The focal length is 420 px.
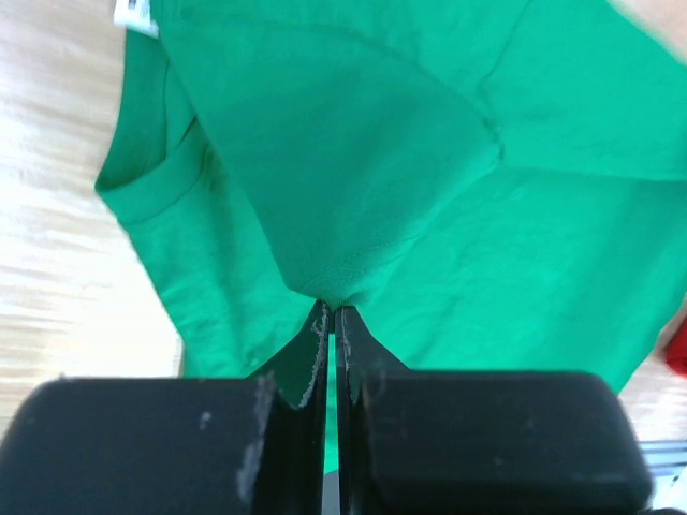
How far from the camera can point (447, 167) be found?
0.886 feet

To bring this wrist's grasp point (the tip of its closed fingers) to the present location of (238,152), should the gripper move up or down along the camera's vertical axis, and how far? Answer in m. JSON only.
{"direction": "up", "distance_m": 0.075}

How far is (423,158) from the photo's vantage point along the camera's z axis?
0.26 metres

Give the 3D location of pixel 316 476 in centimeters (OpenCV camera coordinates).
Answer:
(-0.4, 3.2, 6.2)

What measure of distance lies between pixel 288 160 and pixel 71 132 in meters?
0.11

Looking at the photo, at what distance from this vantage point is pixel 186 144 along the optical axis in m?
0.20

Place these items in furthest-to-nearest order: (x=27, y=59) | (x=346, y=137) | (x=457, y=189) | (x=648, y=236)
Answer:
1. (x=648, y=236)
2. (x=457, y=189)
3. (x=346, y=137)
4. (x=27, y=59)

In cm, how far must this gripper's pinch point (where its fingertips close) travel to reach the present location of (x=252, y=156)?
11.7

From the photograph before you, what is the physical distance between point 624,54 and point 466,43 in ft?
0.43

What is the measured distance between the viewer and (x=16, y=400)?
0.783ft

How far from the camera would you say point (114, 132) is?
0.679 feet

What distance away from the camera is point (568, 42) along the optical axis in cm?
28.1

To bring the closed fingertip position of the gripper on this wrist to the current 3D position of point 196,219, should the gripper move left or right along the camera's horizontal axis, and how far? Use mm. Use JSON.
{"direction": "left", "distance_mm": 72}

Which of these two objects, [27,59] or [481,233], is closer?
[27,59]

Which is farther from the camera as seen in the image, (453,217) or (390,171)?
(453,217)

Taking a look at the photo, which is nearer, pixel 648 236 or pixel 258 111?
pixel 258 111

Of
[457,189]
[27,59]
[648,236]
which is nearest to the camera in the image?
[27,59]

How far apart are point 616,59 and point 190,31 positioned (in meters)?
0.29

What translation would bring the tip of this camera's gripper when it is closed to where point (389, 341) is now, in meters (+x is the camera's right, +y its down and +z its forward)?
(0.038, 0.045, 0.178)

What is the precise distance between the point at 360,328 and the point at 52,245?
18.6 centimetres

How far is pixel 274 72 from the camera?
0.22 m

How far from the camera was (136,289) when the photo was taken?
0.788 ft

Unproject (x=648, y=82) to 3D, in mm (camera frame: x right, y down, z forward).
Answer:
(228, -133, 312)

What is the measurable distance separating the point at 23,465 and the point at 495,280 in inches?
13.70

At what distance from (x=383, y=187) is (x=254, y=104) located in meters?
0.08

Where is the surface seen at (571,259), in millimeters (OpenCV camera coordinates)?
(201, -1, 371)

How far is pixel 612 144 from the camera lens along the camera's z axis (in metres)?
0.33
